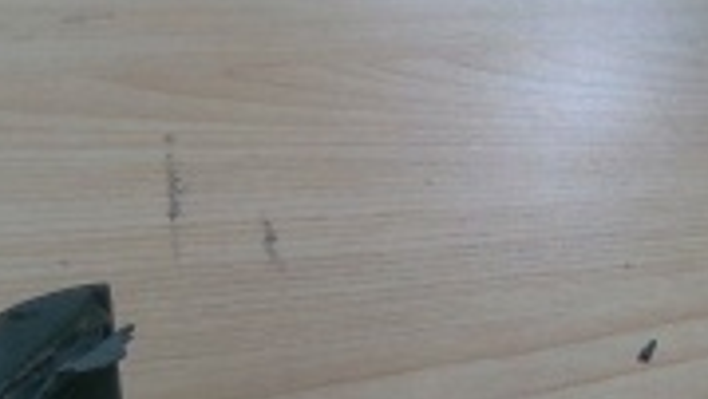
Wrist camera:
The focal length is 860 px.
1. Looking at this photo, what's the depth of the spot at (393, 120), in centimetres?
23.6 cm
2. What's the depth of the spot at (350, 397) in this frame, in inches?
6.7 in
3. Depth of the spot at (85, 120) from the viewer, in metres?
0.224 m
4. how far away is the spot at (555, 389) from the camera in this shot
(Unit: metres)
0.177 m
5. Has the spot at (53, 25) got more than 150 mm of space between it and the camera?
yes
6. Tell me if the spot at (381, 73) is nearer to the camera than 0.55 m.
yes
